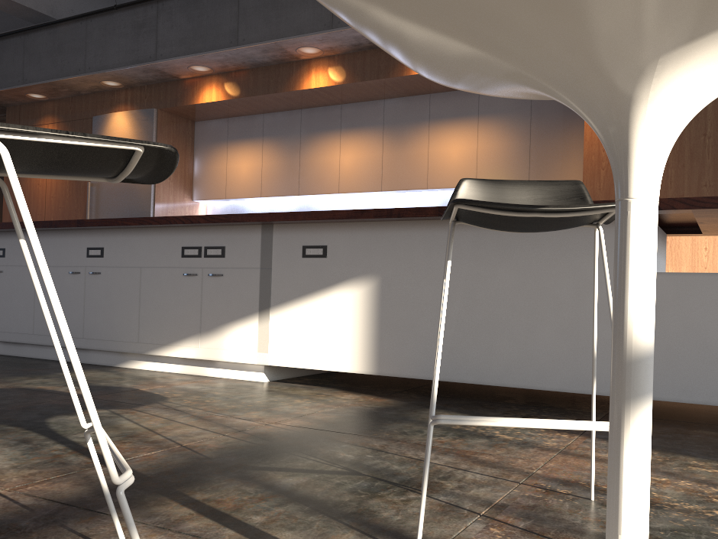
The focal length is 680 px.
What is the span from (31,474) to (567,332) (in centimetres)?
219

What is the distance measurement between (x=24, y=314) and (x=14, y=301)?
0.15m

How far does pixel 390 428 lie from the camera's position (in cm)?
264

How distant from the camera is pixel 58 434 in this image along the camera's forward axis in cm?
240

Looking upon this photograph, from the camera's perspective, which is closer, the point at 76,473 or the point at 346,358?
the point at 76,473

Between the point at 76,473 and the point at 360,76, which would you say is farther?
the point at 360,76

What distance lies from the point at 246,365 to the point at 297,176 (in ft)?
11.3

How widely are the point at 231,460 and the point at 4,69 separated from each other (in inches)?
291

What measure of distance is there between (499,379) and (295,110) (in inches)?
186

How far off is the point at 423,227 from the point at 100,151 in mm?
2549

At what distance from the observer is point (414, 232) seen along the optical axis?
3.45m

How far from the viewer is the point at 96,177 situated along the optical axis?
123cm

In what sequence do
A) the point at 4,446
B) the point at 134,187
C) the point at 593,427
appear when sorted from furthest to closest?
the point at 134,187, the point at 4,446, the point at 593,427

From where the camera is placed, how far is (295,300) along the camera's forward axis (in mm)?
3795

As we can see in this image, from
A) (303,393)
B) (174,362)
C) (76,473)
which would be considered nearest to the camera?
(76,473)

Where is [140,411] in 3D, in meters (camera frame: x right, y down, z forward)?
(-0.92, 0.60, 2.89)

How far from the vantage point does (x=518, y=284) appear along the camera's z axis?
10.4 feet

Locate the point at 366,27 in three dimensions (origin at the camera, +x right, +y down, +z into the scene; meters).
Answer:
(0.01, -0.34, 0.96)

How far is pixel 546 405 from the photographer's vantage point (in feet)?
10.9

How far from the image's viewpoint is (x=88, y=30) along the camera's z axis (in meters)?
7.22

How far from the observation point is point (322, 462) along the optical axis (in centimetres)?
207

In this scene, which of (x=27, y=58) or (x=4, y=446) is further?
(x=27, y=58)

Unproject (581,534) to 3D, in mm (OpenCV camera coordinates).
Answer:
(497, 590, 1468)
